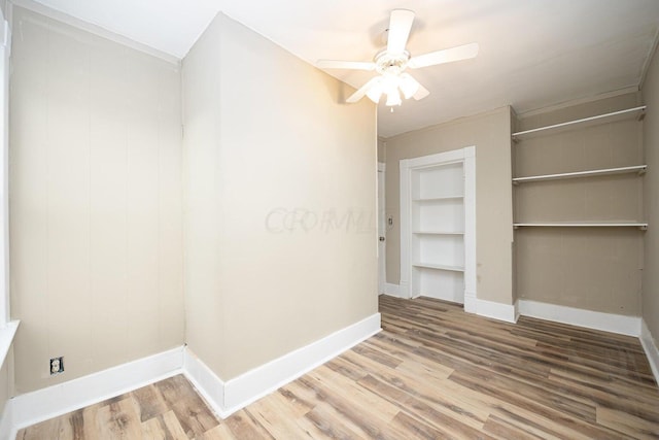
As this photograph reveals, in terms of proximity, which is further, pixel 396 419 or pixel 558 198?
pixel 558 198

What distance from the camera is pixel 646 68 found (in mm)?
2322

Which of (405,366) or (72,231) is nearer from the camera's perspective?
(72,231)

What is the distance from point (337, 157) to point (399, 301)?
2.44m

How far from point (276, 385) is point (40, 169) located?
201 cm

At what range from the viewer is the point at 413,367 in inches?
84.5

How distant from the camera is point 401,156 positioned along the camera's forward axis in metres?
4.06

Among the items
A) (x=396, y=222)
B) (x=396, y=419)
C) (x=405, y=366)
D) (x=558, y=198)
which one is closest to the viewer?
(x=396, y=419)

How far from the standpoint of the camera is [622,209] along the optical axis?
2.73 meters

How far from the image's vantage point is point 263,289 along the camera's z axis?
1.87 metres

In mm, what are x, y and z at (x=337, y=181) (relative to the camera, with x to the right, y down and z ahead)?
(70, -344, 2439)

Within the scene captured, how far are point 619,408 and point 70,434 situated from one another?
3192 millimetres

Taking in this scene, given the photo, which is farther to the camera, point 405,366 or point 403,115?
point 403,115

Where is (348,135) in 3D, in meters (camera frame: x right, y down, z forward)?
(0.18, -0.80, 2.56)

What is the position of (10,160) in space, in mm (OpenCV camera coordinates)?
(-1784, -334, 1513)

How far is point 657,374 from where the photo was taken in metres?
1.94

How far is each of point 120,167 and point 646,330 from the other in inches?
177

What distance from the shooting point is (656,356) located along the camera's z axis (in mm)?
2018

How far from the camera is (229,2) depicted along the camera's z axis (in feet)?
5.18

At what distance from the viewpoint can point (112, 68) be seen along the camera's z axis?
1844 millimetres

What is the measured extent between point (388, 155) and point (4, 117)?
3877 mm

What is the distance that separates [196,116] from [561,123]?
3.75m

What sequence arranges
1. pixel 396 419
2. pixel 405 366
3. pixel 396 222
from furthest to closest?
pixel 396 222 → pixel 405 366 → pixel 396 419
